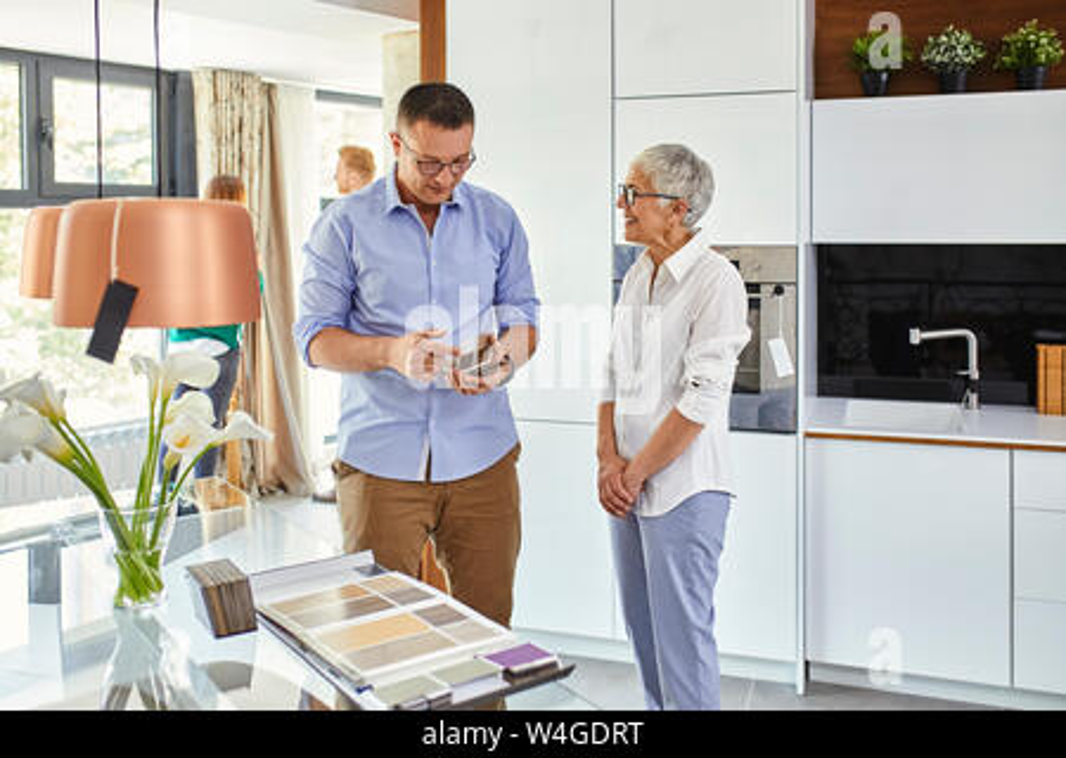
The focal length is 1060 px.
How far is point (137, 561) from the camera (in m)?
1.751
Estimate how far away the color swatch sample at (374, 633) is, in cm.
153.9
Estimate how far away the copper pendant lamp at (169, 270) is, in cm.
163.0
